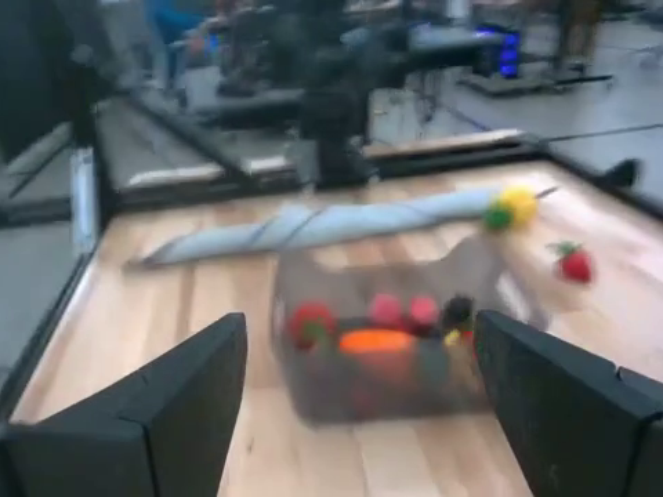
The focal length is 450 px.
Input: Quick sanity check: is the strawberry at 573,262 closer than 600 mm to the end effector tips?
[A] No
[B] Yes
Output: B
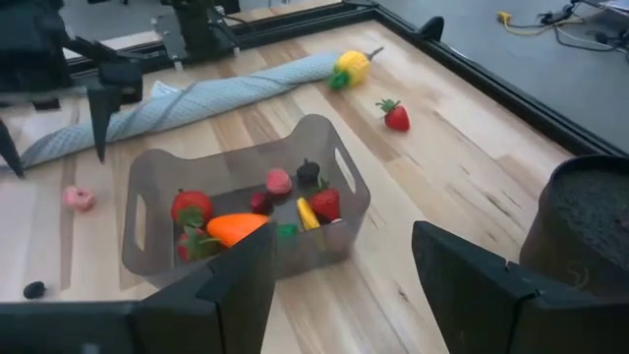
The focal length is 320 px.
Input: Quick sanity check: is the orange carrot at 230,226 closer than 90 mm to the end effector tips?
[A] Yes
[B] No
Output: B
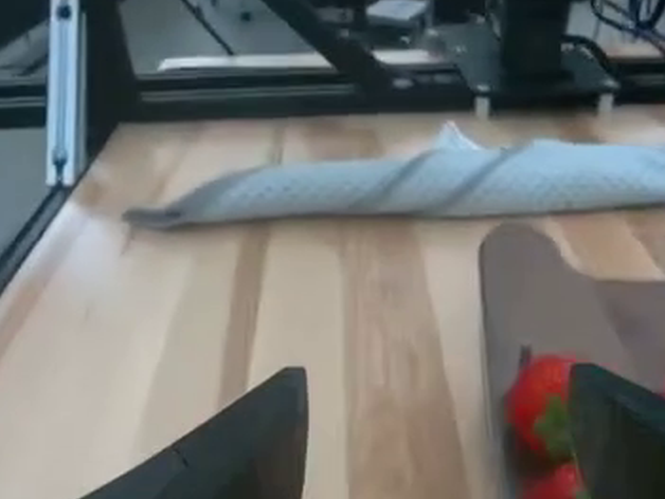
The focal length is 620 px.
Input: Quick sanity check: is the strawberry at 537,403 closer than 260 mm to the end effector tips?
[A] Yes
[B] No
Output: A
